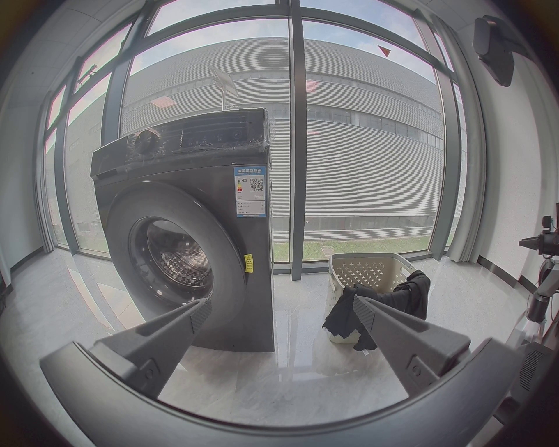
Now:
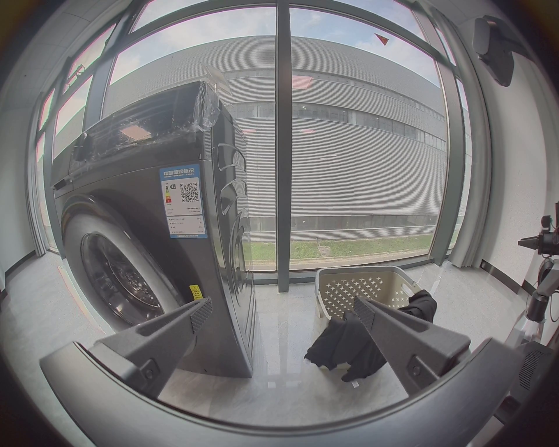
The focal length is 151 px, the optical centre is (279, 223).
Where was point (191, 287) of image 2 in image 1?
[246, 256]
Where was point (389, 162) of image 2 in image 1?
[389, 165]
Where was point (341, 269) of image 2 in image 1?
[350, 254]
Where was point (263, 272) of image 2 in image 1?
[278, 263]
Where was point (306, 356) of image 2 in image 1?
[323, 325]
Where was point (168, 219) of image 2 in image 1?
[237, 203]
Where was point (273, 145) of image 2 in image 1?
[288, 150]
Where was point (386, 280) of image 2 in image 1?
[387, 265]
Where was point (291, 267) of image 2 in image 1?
[302, 259]
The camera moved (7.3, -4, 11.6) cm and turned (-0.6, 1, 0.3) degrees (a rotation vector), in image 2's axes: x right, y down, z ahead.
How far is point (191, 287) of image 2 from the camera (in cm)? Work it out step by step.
Match in image 1: (246, 256)
Lens distortion: too large to triangulate
Estimated depth ≈ 24.3 cm
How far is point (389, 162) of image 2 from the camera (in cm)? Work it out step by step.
Match in image 1: (389, 165)
Lens distortion: too large to triangulate
Estimated depth ≈ 81.5 cm
